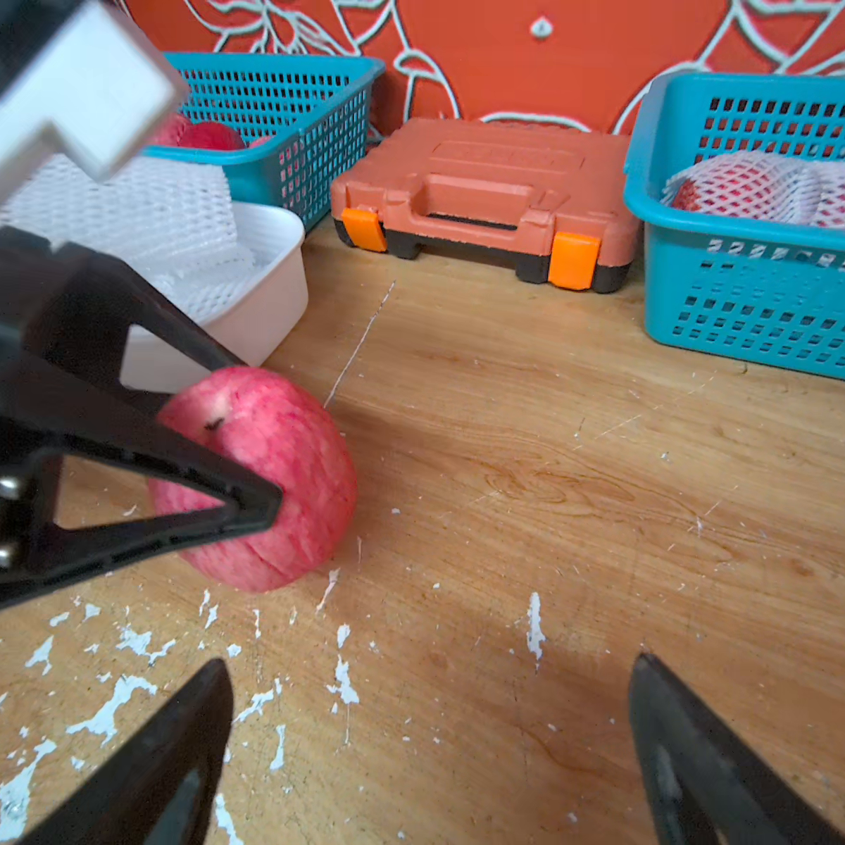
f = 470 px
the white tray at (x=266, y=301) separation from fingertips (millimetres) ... 289
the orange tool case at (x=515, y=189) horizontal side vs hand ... right
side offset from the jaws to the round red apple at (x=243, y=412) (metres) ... left: 0.069
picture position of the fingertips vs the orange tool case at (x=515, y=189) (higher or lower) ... lower
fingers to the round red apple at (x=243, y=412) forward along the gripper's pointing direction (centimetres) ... 8.8
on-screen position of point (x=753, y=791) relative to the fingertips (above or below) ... below
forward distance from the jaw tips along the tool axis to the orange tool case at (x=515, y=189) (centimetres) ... 37.8
